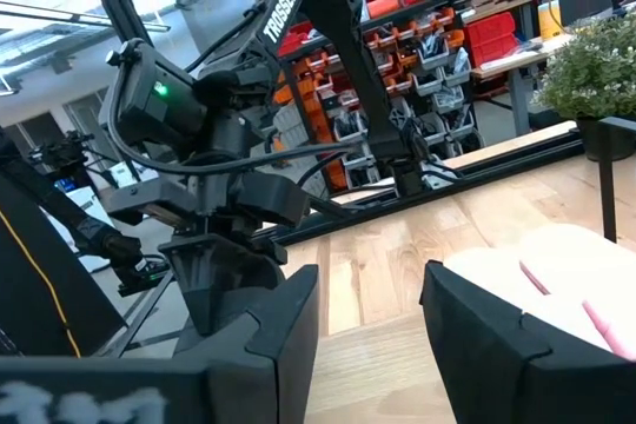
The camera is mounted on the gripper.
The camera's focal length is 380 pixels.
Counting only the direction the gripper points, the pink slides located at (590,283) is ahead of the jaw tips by 14.4 cm.
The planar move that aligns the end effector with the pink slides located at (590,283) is 17.7 cm to the right and 8.8 cm down.
